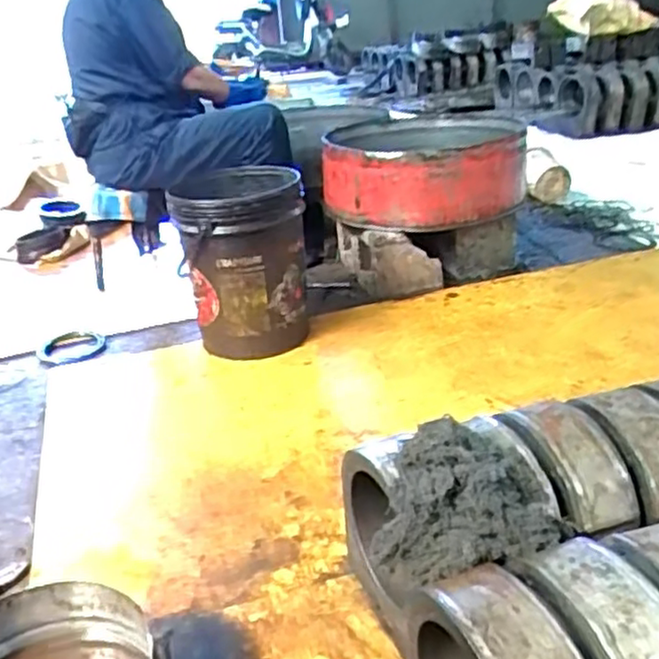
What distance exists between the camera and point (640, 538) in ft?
2.29

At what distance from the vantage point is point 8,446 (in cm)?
140.5

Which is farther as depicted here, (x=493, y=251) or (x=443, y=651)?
(x=493, y=251)

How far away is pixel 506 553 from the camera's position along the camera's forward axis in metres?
0.71

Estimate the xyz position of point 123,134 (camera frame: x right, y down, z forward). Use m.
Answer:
(-0.565, -0.536, 1.917)

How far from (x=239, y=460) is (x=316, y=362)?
0.36 m

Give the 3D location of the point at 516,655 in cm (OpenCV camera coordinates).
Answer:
(15.2, 26.6, 56.8)

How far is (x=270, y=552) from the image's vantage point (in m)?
1.06

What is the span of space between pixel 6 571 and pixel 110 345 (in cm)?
79.7

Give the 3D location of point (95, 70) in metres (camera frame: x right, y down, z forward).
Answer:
(-0.664, -0.734, 1.979)

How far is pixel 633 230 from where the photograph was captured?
236.0cm

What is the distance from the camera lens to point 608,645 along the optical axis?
0.57 m

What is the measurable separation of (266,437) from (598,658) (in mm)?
858

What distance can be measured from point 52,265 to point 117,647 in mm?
1889

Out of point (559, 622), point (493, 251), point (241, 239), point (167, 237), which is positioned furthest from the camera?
point (167, 237)

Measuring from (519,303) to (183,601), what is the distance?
1.17m

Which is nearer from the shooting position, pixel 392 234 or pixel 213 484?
pixel 213 484

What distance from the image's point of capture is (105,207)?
206.9cm

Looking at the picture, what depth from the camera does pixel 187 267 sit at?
1643 millimetres

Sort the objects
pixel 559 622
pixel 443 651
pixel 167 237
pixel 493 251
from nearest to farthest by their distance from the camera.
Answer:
pixel 559 622 → pixel 443 651 → pixel 493 251 → pixel 167 237

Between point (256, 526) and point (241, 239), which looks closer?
point (256, 526)

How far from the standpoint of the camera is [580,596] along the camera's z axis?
61.6cm

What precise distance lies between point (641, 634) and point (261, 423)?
0.92 metres
